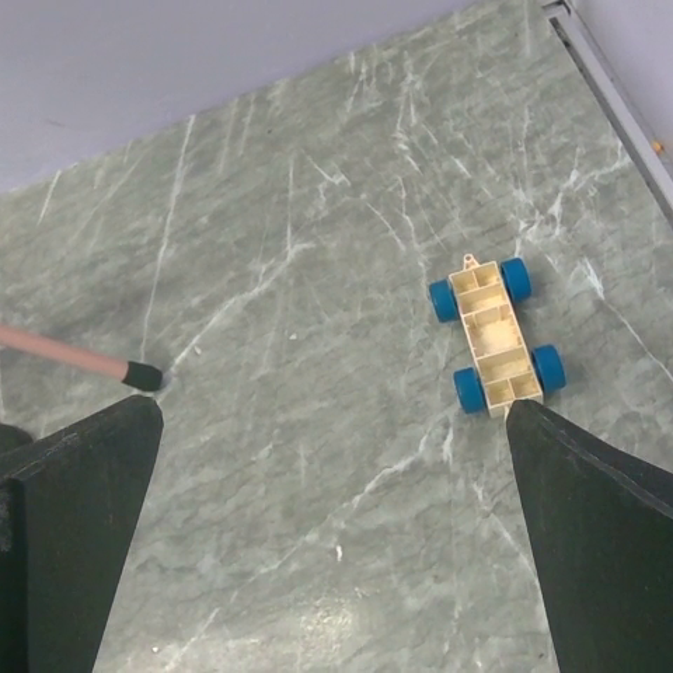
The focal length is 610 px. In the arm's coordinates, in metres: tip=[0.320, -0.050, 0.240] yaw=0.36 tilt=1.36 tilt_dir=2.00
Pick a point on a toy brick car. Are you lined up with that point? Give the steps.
Toy brick car: at (513, 375)
Where the gripper would land if lowered vertically: (466, 547)
Offset right in the picture ~ 0.037 m
Offset up in the picture ~ 0.094 m
Picture right, in the arm's axes = (cos(yaw), sin(yaw)) = (cos(0.36), sin(0.36)) = (0.936, 0.352)
Picture up, in the arm's axes = (-sin(yaw), cos(yaw)) = (-0.352, 0.936)
Move = offset right * picture right + offset up * picture up = 0.037 * (0.936, 0.352) + 0.094 * (-0.352, 0.936) = (0.002, 0.101) m
New position = tip + move = (0.320, -0.050) + (0.002, 0.101) = (0.322, 0.051) m
Length of the move = sqrt(0.002**2 + 0.101**2) = 0.101 m
Lined up (within 0.02 m)? 0.101 >= 0.02, so no
